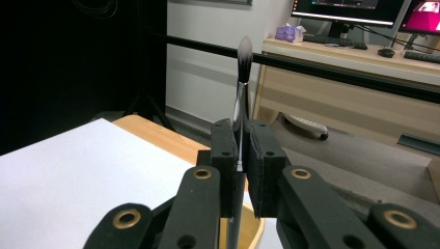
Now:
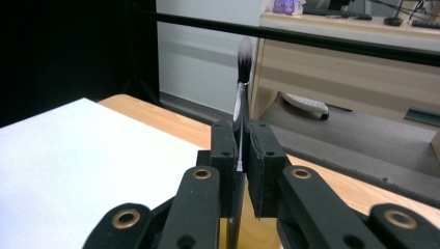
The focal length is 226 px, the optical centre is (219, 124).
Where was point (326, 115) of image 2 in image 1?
[325, 135]
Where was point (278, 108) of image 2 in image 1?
[279, 126]
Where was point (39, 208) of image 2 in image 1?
[68, 214]
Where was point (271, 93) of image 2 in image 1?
[272, 113]
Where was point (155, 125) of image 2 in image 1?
[162, 145]
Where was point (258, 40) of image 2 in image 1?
[261, 64]
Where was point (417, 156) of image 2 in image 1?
[413, 179]
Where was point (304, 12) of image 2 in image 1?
[304, 40]
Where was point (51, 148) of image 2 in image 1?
[75, 164]
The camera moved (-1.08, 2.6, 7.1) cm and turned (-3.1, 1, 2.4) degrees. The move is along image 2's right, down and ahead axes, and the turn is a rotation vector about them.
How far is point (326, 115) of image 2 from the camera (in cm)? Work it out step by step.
Same point in image 1: (325, 135)
Lens distortion: small
With the camera's turn undone = (325, 135) rotated by (3.1, -1, -2.4) degrees = (320, 118)
Parallax in x = 320 − 326 = -6 px, too small to triangulate
Depth by eye ≈ 174.1 cm
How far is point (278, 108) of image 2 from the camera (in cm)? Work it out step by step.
Same point in image 1: (279, 126)
Lens distortion: small
With the camera's turn undone = (279, 126) rotated by (3.1, -1, -2.4) degrees = (275, 111)
Parallax in x = 275 − 278 = -3 px, too small to triangulate
Depth by eye ≈ 189.6 cm
